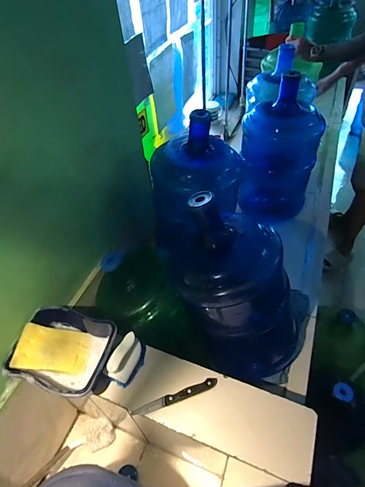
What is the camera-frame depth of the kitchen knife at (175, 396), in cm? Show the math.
Edge pixels: (132, 415), (217, 380)
Actual size across the line of sight ≈ 18.9 cm
Apparent size = √((217 - 132)² + (415 - 380)²) = 92 px
Focal length ≈ 310 px
Distance = focal length · actual size / apparent size = 310 · 18.9 / 92 = 63.7 cm
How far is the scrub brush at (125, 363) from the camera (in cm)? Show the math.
Edge pixels: (139, 339), (111, 380)
Actual size across the line of sight ≈ 10.7 cm
Apparent size = √((139 - 111)² + (380 - 339)²) = 50 px
Distance = focal length · actual size / apparent size = 310 · 10.7 / 50 = 66.3 cm
